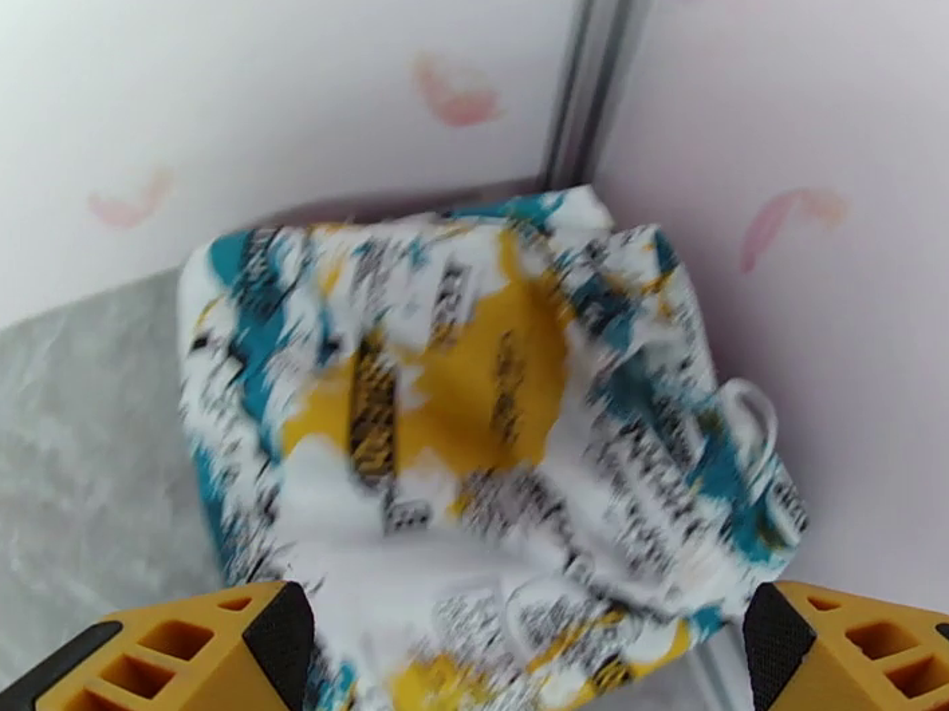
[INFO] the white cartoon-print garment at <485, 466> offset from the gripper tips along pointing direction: 11.1 cm.
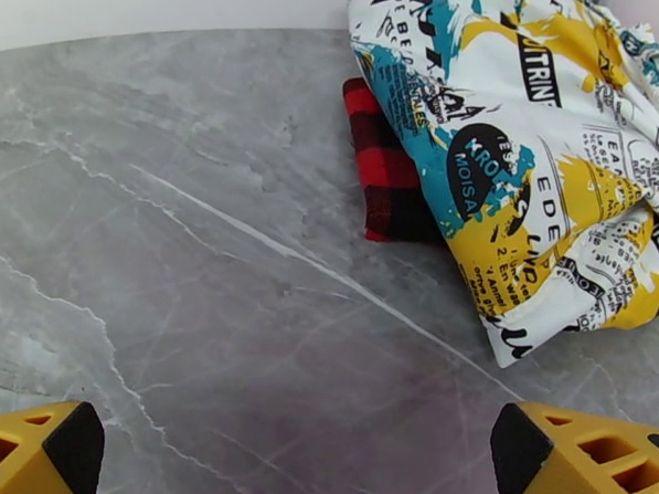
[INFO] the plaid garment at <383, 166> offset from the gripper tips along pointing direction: 15.9 cm.
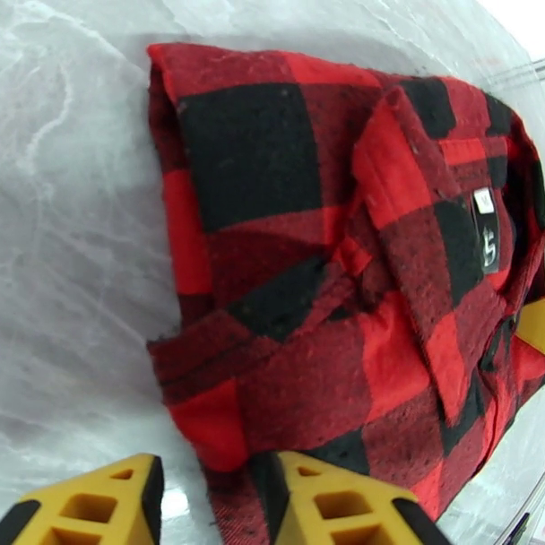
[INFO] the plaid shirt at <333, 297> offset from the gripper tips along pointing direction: 4.3 cm.
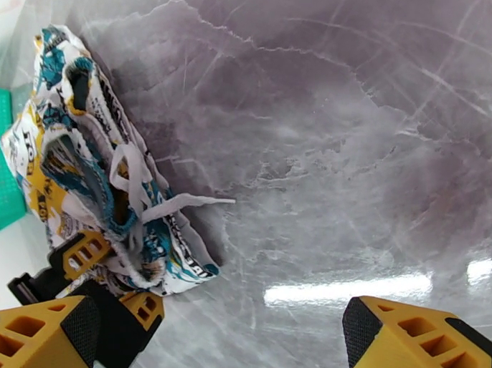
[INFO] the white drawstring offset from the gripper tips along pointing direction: 9.9 cm.
